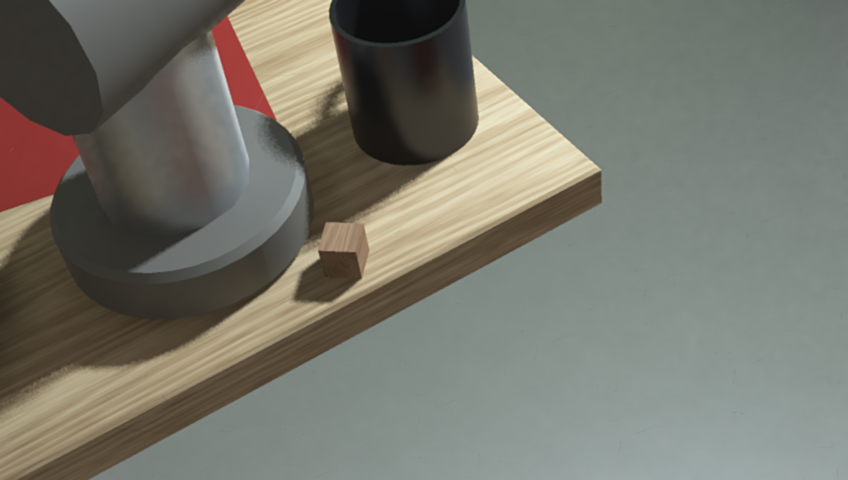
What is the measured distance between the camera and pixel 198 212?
25.23 inches

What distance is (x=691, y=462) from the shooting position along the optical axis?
63.97 inches

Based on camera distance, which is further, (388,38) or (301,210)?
(388,38)

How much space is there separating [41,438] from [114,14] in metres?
0.21

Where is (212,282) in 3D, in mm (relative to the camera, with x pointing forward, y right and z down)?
(636, -106, 21)

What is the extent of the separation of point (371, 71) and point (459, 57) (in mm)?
49

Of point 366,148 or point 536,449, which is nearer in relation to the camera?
point 366,148

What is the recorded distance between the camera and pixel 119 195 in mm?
630

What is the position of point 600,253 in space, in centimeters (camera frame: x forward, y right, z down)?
(189.4, 26.4, 2.0)

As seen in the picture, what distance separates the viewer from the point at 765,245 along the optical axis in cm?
186.6

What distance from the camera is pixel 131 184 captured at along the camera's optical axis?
622 millimetres

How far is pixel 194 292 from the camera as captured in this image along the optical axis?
0.64 meters

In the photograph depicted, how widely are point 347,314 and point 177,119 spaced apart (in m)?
0.14

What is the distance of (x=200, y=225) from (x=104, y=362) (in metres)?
0.08

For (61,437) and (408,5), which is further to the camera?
(408,5)

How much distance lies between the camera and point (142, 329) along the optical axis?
65.2cm

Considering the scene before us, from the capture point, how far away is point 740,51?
2180 millimetres
